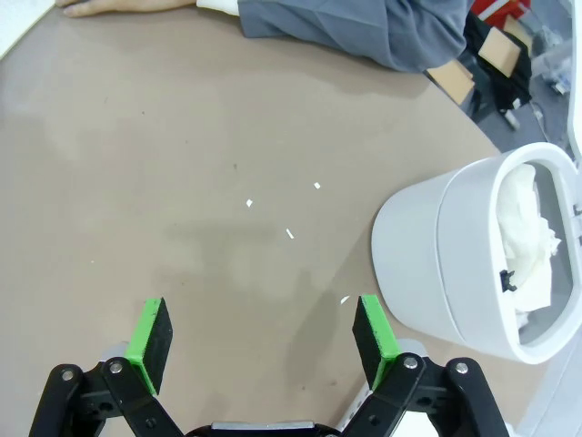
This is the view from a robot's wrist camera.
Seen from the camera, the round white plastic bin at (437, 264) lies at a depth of 18.4 centimeters.
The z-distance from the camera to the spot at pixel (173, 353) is 22.7 centimeters.
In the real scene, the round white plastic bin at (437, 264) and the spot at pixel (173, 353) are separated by 19.7 centimeters, point to point.
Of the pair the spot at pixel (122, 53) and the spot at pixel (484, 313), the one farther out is the spot at pixel (122, 53).
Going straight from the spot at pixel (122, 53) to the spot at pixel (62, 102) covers 6.7 centimeters.
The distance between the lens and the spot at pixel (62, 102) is 21.9 centimeters.
